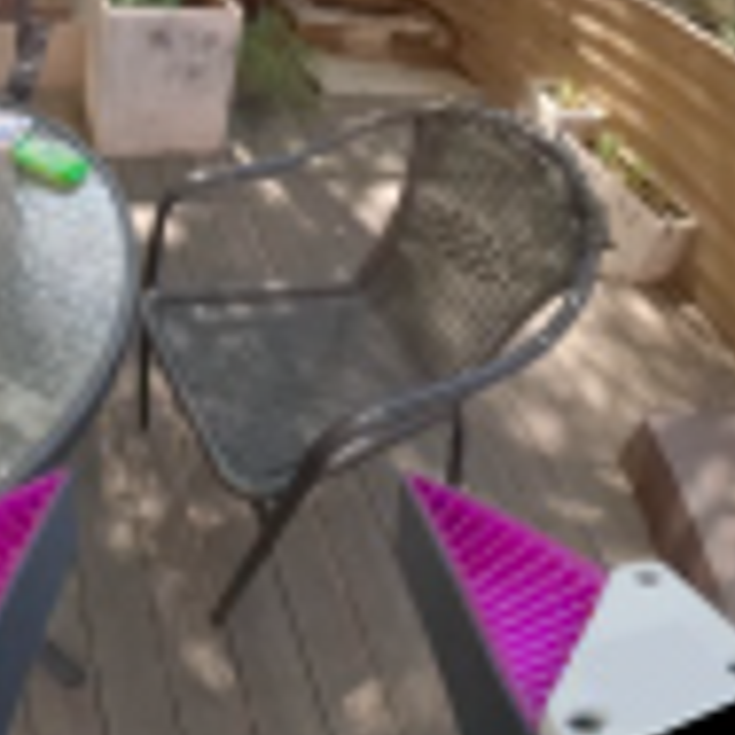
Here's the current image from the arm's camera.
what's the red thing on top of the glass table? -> the thing on the glass table is actually bright green, not red.
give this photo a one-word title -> patio
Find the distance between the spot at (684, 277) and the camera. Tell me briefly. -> About 2371 millimeters from the camera.
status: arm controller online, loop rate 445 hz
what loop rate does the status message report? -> 445 hz
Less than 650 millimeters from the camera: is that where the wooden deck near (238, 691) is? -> no
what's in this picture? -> a dark metal chair with a mesh back sits on a sunlit wooden deck next to a glass-topped table, with planters around and magenta gripper fingers at the bottom.
